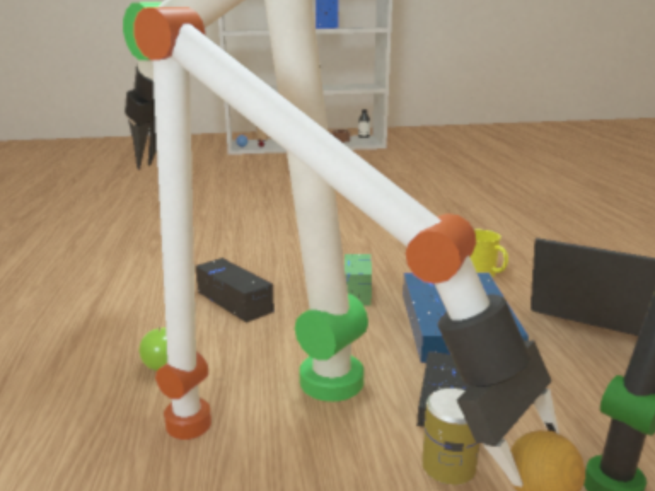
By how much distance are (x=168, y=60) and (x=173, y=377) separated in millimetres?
426

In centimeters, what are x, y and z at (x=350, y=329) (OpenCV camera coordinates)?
(3.5, 13.6, 91.7)

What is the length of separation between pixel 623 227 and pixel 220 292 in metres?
1.208

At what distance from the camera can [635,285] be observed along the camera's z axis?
1.075 metres

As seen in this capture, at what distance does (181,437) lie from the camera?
2.758 feet

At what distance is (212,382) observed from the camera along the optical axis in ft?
3.240

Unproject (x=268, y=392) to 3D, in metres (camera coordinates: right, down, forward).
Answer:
(-0.101, 0.250, 0.961)

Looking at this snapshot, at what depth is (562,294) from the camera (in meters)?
1.171

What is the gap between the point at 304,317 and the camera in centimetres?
91.4

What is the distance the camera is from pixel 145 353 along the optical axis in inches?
38.82

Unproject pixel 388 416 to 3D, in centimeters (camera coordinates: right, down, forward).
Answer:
(9.4, 27.1, 90.3)

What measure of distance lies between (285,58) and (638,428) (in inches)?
25.46

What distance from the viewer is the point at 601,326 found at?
1.172 meters

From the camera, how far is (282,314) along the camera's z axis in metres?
1.225

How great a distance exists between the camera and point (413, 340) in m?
1.127
